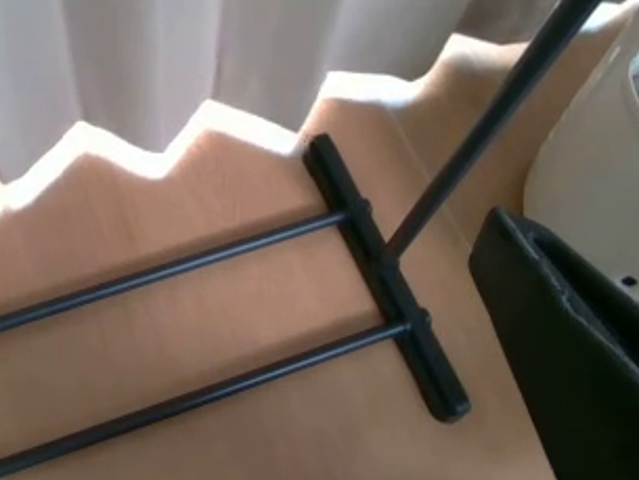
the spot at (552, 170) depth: 0.92 m
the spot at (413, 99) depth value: 1.07 m
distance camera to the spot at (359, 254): 0.91 m
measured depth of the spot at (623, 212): 0.81 m
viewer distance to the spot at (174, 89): 0.83 m
